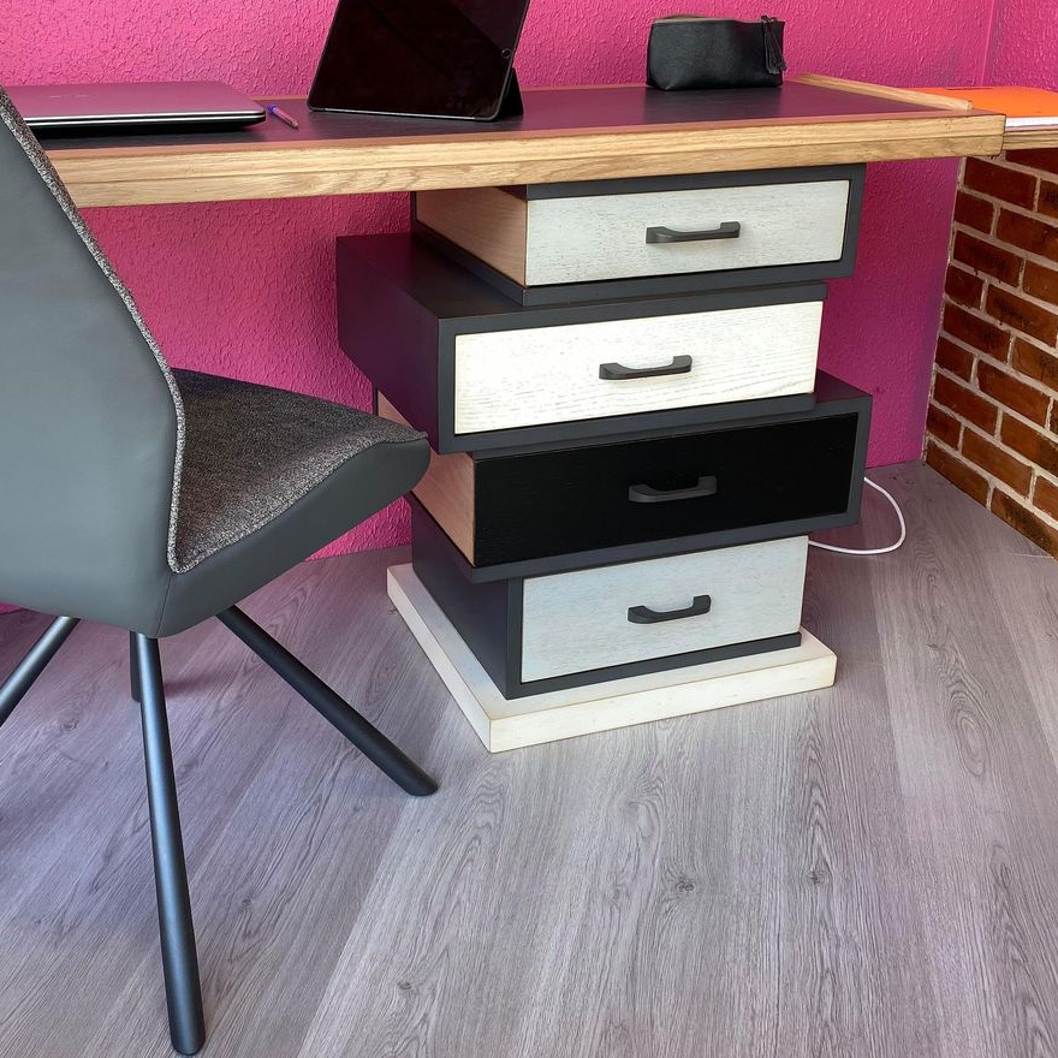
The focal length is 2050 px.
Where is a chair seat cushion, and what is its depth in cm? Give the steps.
Pixel: (256, 456)
Opposite edges: (179, 495), (392, 421)
Size in the image = √((392 - 179)² + (495 - 421)²) = 225 px
Actual size ≈ 23.6 cm
Distance from the camera = focal length × actual size / size in the image = 2050 × 23.6 / 225 = 215.0 cm
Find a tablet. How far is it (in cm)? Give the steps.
Pixel: (420, 51)
Opposite edges: (319, 67), (519, 35)
Size in the image = √((519 - 319)² + (67 - 35)²) = 203 px
Actual size ≈ 24.5 cm
Distance from the camera = focal length × actual size / size in the image = 2050 × 24.5 / 203 = 247.4 cm
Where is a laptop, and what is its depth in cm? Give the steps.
Pixel: (134, 106)
Opposite edges: (13, 102), (262, 110)
Size in the image = √((262 - 13)² + (110 - 102)²) = 249 px
Actual size ≈ 27.7 cm
Distance from the camera = focal length × actual size / size in the image = 2050 × 27.7 / 249 = 228.1 cm
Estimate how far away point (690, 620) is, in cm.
258.8
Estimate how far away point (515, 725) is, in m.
2.52
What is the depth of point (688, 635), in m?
2.60
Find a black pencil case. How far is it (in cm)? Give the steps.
Pixel: (715, 52)
Opposite edges: (649, 52), (782, 54)
Size in the image = √((782 - 649)² + (54 - 52)²) = 133 px
Actual size ≈ 16.9 cm
Distance from the camera = focal length × actual size / size in the image = 2050 × 16.9 / 133 = 260.5 cm
